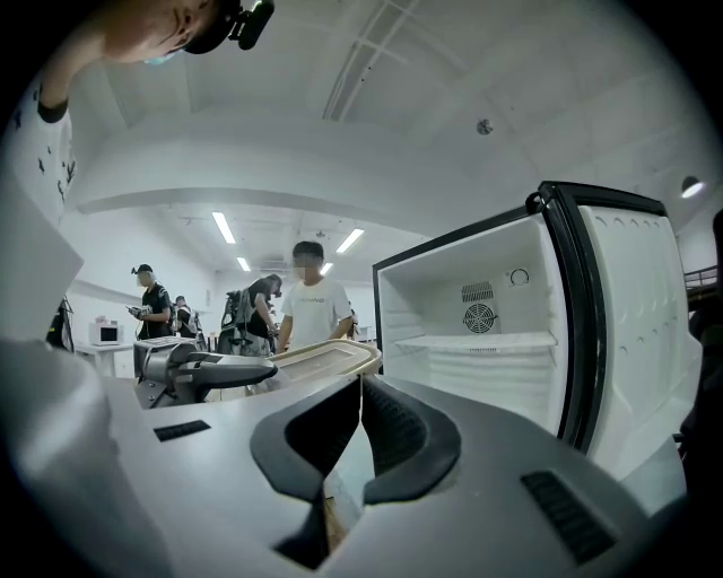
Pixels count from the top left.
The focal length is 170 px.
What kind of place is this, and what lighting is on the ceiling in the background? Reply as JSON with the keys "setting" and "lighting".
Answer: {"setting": "indoor room with white walls", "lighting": "bright strip lights"}
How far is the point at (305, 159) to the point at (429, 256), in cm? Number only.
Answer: 164.5
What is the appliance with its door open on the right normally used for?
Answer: It is normally used to keep food and drinks cold.
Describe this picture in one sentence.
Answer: A fisheye view past a gripper's black-padded jaws shows an open, empty fridge on the right, a beige tray-like object in the middle, and several people in a white room.
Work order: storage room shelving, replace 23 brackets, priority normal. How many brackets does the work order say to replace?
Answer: The work order says to replace 23 brackets.
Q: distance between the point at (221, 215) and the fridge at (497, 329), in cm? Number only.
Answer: 330.1
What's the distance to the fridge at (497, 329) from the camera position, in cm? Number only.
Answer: 37.1
